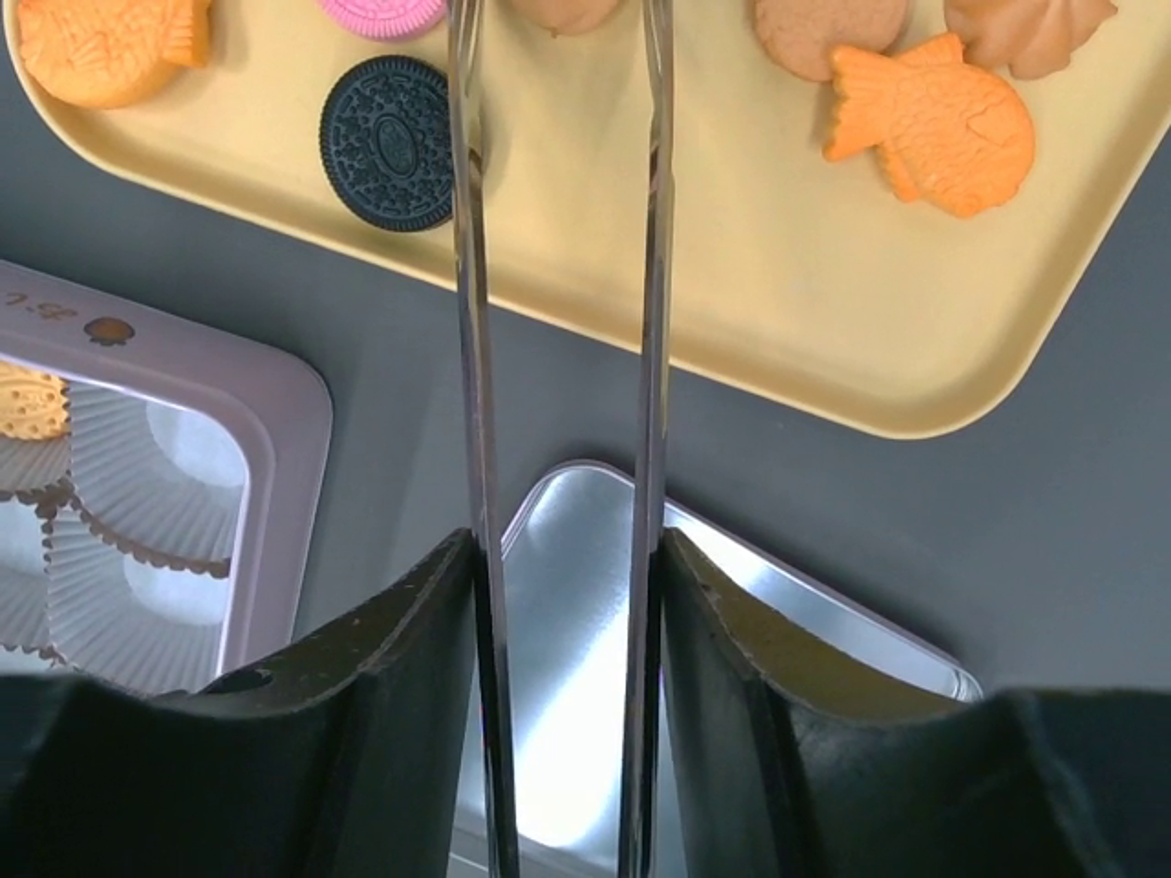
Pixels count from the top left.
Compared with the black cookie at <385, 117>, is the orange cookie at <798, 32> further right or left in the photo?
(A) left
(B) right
B
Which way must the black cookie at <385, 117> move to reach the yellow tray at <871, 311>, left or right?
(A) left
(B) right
B
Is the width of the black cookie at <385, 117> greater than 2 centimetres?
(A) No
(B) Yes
B
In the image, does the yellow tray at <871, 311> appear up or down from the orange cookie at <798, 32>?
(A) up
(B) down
B
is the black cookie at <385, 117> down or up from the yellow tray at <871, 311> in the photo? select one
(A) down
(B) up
B
